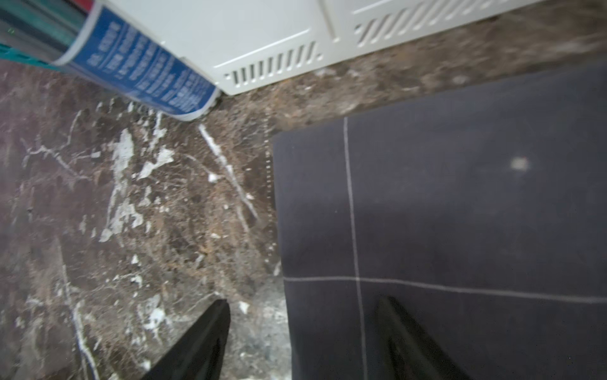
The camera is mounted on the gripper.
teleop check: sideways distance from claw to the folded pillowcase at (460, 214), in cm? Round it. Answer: It comes to 7 cm right.
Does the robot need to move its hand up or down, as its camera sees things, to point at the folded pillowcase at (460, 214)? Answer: Up in the wrist-cam view.
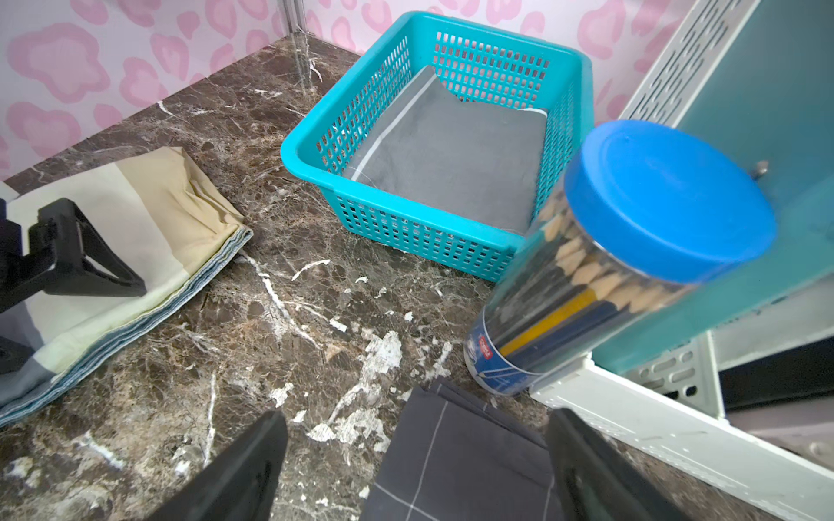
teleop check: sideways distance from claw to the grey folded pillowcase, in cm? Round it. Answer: It comes to 5 cm right.
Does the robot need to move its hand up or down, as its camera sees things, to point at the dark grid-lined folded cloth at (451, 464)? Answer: Down in the wrist-cam view.
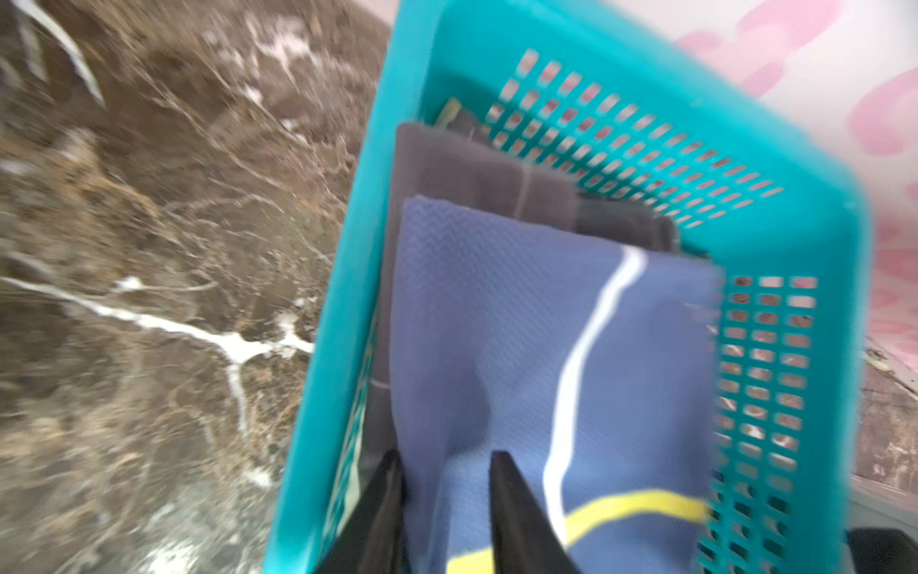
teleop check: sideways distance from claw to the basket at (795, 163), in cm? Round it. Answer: It comes to 16 cm right.
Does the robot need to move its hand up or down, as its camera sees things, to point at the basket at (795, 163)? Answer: Up in the wrist-cam view.
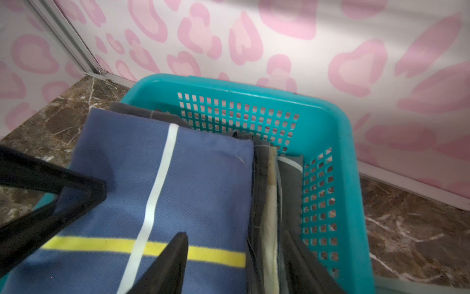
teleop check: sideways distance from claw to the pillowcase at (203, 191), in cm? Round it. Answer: It comes to 3 cm left.
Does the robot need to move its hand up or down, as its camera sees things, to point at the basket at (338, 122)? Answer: Up in the wrist-cam view.
